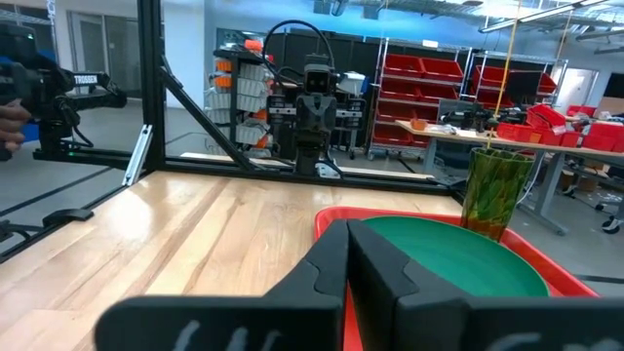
measured depth of pixel x=287, y=197 (m): 0.66
direct distance pixel x=412, y=253–pixel x=433, y=60 (m): 3.99
pixel x=371, y=86 range from camera (m): 3.97
